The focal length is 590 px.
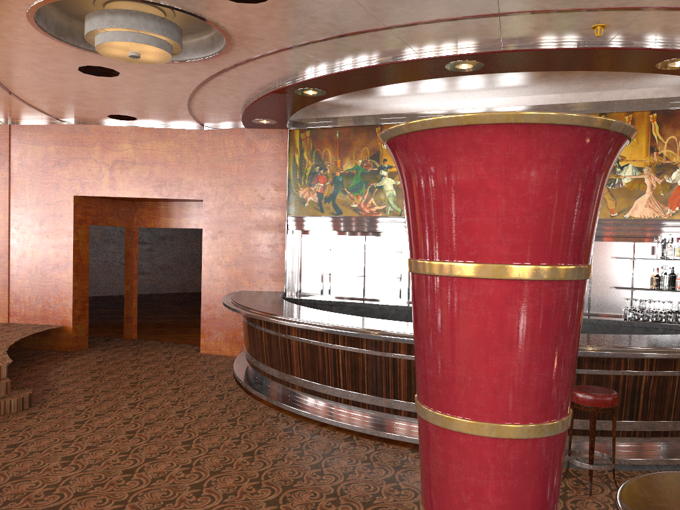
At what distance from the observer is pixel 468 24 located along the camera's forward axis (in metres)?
4.69

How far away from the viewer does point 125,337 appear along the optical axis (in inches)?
409

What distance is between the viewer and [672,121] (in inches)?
281

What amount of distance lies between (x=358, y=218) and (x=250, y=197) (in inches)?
68.5

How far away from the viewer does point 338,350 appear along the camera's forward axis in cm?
585

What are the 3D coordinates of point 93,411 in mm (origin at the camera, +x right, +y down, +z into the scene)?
(-2585, 1553, 6170)

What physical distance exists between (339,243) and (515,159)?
8258 millimetres

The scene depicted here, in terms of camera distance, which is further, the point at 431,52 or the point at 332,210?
the point at 332,210

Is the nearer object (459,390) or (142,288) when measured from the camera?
(459,390)

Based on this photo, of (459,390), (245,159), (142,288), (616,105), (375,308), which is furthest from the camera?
(142,288)

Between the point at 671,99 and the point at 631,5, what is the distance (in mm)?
3381

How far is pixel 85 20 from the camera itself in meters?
4.91

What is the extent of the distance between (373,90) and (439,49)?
93.3 inches

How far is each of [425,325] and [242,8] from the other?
13.9 feet

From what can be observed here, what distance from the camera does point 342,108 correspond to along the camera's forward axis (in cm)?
867

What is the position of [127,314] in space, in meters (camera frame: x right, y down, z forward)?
(-3.75, 0.91, 10.41)

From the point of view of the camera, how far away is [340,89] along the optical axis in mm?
6556

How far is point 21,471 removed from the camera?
4.56m

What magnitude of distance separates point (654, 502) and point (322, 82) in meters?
5.20

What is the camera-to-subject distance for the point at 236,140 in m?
9.11

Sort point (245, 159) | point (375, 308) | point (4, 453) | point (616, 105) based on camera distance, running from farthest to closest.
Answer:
point (245, 159) > point (375, 308) > point (616, 105) > point (4, 453)

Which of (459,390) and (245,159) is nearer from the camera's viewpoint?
(459,390)

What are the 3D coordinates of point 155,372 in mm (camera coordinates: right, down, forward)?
(-2511, 1486, 8025)
